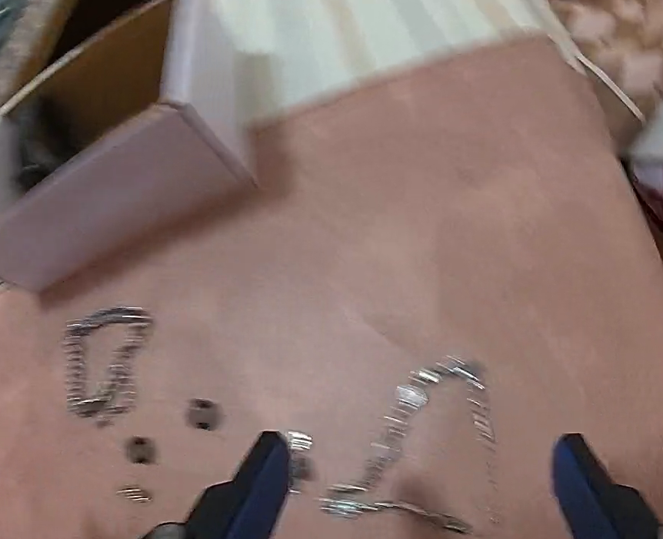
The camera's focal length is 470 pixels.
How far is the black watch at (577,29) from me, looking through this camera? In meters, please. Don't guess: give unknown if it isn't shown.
unknown

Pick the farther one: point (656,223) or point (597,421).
point (656,223)

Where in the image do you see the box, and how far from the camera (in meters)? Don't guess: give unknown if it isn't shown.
(108,195), 0.221 meters

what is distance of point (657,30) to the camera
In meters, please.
0.463

